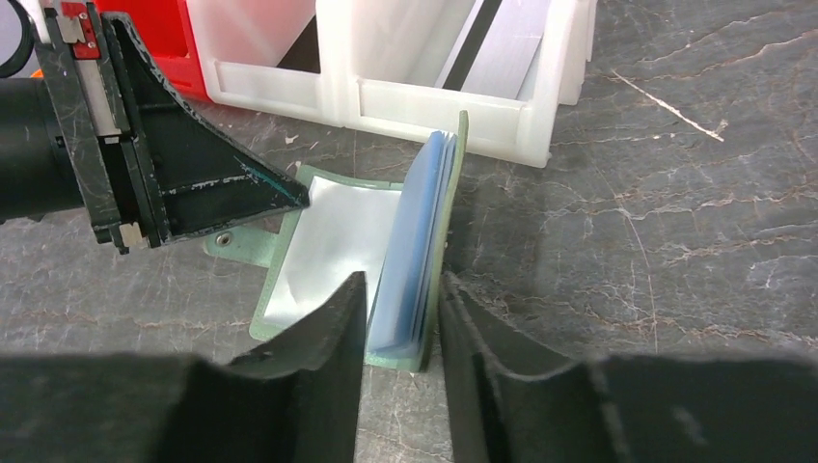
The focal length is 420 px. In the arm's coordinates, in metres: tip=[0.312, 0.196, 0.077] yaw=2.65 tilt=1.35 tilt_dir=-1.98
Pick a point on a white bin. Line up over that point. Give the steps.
White bin: at (387, 39)
Where the gripper would land: (447, 323)
Offset right in the picture: about -0.018 m
Offset up in the picture: about 0.154 m
Picture right, in the arm's axes = (cos(yaw), sin(yaw)) = (cos(2.65), sin(2.65)) = (-0.882, 0.472)
Picture up, in the arm's axes = (-sin(yaw), cos(yaw)) = (-0.472, -0.882)
Move = offset right * picture right + offset up * picture up = -0.018 * (-0.882, 0.472) + 0.154 * (-0.472, -0.882) = (-0.057, -0.144) m
New position = tip + move = (0.312, 0.196) + (-0.057, -0.144) = (0.255, 0.052) m
Distance to move = sqrt((-0.057)^2 + (-0.144)^2) = 0.155 m
Lined up already (within 0.02 m)? 0.155 >= 0.02, so no
